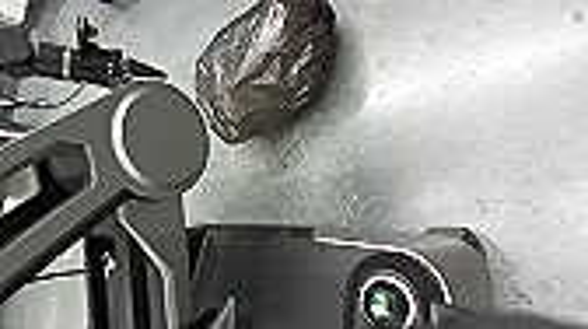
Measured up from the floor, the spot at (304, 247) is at 27cm.
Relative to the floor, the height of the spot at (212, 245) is 22cm.
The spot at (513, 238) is 0cm above the floor.
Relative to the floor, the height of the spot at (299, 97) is 9cm.
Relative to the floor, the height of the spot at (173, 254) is 38cm.
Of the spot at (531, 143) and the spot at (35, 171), the spot at (531, 143) is lower.
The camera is 60cm above the floor.
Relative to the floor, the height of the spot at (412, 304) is 29cm.
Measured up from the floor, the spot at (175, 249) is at 38cm.
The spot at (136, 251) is 41cm above the floor.
